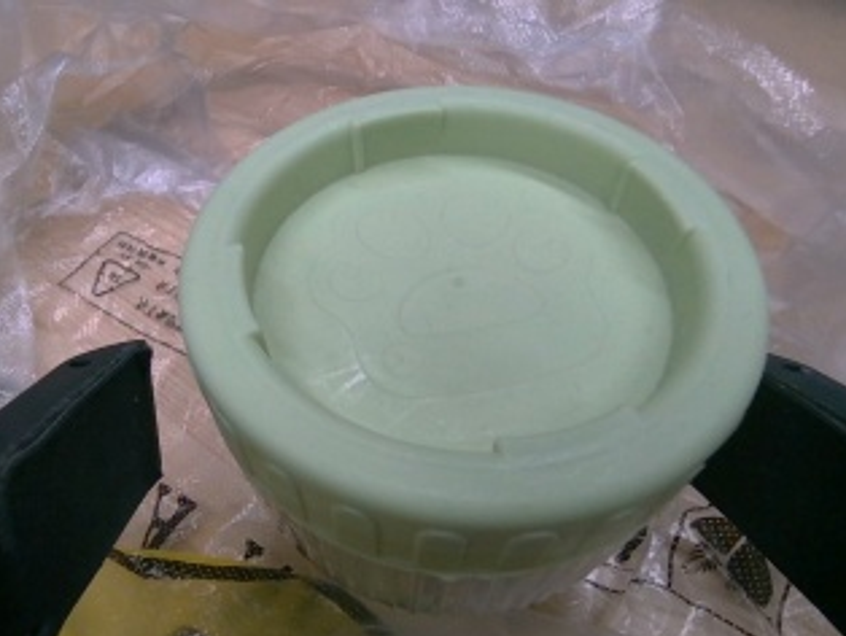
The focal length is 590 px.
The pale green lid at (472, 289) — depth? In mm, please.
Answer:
~88 millimeters
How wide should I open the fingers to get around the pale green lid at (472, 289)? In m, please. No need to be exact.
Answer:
~0.07 meters
